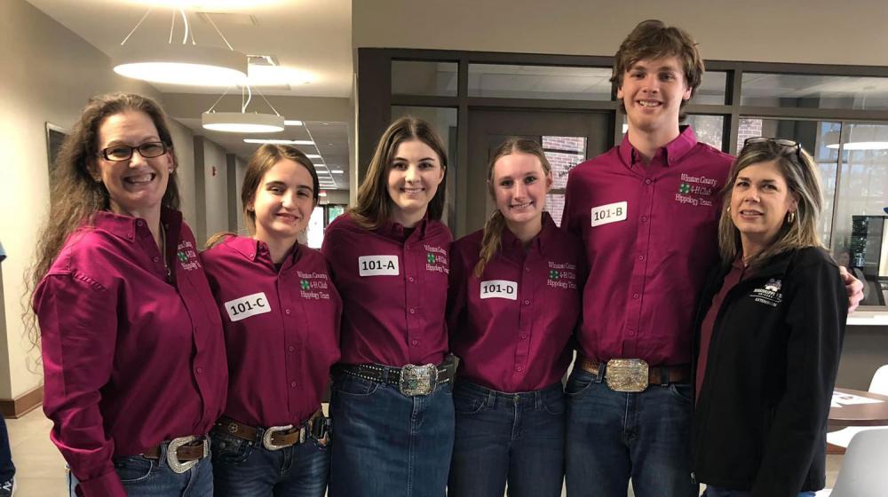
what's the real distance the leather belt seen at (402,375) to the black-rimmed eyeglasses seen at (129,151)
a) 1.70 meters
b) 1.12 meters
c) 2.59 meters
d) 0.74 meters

d

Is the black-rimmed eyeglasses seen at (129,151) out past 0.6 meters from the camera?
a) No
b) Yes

b

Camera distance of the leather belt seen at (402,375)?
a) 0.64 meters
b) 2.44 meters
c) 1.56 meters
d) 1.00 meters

c

